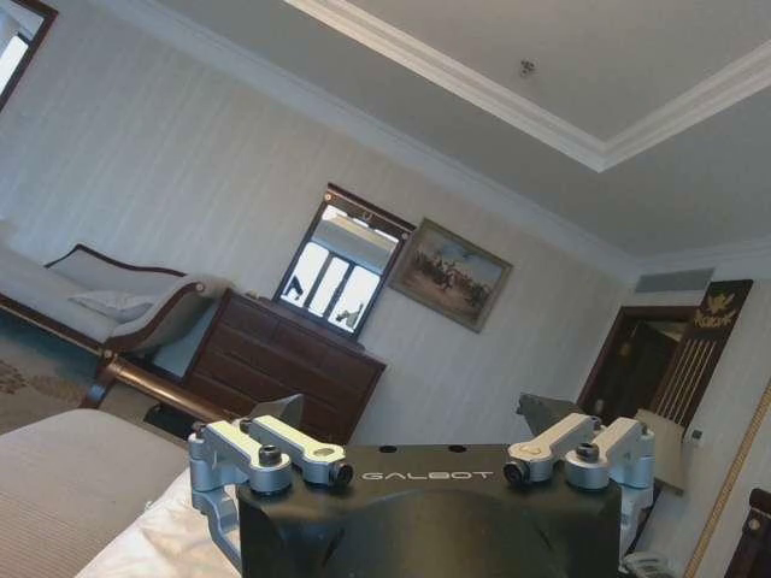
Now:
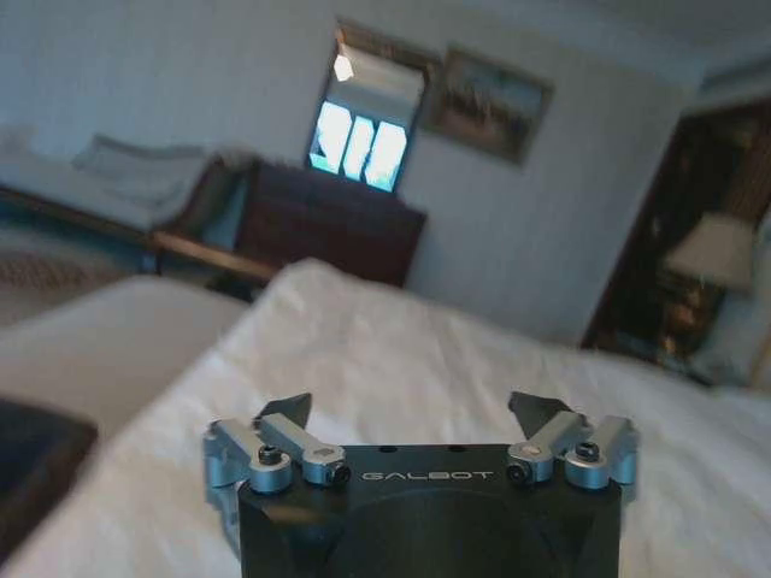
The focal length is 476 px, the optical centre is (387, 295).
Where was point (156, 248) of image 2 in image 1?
[108, 379]
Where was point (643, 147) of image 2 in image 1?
[589, 331]
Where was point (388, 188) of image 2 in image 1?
[351, 334]
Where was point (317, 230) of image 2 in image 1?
[274, 367]
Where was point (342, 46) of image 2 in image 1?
[329, 204]
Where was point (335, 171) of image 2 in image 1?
[303, 311]
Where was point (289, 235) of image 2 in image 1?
[246, 368]
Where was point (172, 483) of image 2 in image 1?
out of view
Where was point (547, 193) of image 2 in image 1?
[500, 360]
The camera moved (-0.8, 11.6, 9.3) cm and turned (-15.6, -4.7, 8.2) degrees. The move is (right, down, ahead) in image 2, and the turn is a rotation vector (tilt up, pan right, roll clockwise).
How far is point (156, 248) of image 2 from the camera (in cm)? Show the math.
Match in image 1: (108, 379)
Lens distortion: small
Without the rotation = (108, 379) rotated by (15.6, 4.7, -8.2) degrees = (168, 282)
Disparity in y = 282 − 248 = 34 px
Pixels from centre = 282 − 295 = -13 px
Depth = (focal length × move down − pixels from centre × move ahead) ÷ disparity = (476 × 11.6 − (-13) × 9.3) ÷ 34 = (5521.6 − (-120.9)) ÷ 34 = 5642.5 ÷ 34 = 166.0 cm
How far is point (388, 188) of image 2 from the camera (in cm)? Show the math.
Match in image 1: (351, 334)
Lens distortion: small
Without the rotation = (351, 334) rotated by (15.6, 4.7, -8.2) degrees = (387, 206)
Disparity in y = 206 − 188 = 18 px
Pixels from centre = 206 − 295 = -89 px
Depth = (focal length × move down − pixels from centre × move ahead) ÷ disparity = (476 × 11.6 − (-89) × 9.3) ÷ 18 = (5521.6 − (-827.7)) ÷ 18 = 6349.3 ÷ 18 = 352.7 cm
